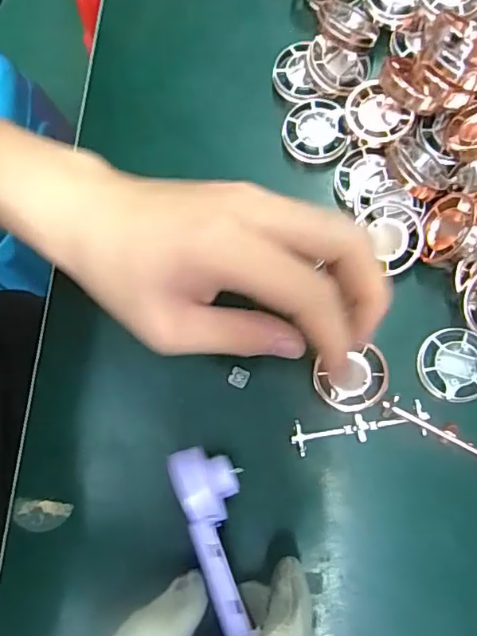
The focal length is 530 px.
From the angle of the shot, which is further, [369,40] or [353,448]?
[369,40]

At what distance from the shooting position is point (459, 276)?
0.279 m

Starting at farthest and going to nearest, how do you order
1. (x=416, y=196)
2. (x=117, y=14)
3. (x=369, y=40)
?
1. (x=117, y=14)
2. (x=369, y=40)
3. (x=416, y=196)

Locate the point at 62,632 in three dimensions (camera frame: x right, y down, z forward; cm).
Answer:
(-9.3, 16.5, 26.7)

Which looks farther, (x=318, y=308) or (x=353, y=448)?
(x=353, y=448)

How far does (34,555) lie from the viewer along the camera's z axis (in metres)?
0.275

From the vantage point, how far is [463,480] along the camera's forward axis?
264 millimetres

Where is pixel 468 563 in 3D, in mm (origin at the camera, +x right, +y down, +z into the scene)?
(114, 122, 250)

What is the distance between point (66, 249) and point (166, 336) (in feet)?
0.195

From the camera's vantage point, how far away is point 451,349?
27.5 cm

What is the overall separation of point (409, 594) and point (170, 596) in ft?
0.386

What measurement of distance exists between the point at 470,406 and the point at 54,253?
0.729ft

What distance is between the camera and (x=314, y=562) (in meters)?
0.255

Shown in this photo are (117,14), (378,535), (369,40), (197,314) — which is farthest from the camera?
(117,14)

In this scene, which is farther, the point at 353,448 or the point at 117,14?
the point at 117,14

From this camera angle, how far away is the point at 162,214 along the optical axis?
217 millimetres

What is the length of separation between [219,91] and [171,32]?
0.190 feet

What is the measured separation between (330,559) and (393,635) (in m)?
0.046

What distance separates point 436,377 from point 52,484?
210mm

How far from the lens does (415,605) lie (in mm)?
245

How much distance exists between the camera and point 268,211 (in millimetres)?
215

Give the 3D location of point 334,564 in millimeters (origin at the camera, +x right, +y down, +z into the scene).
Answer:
(48, 124, 254)

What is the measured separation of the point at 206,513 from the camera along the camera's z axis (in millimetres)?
236
